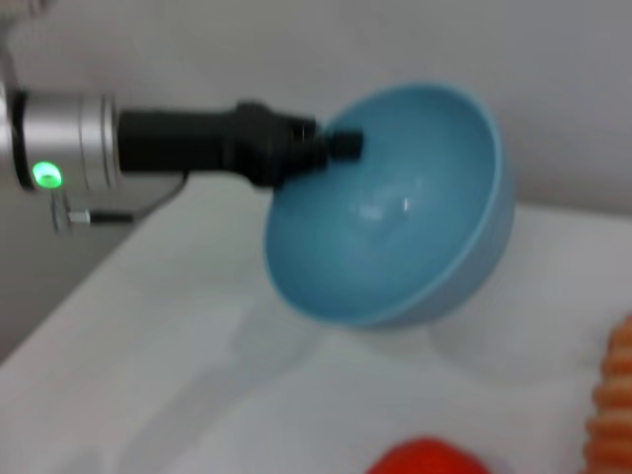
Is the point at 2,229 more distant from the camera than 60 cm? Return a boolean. True
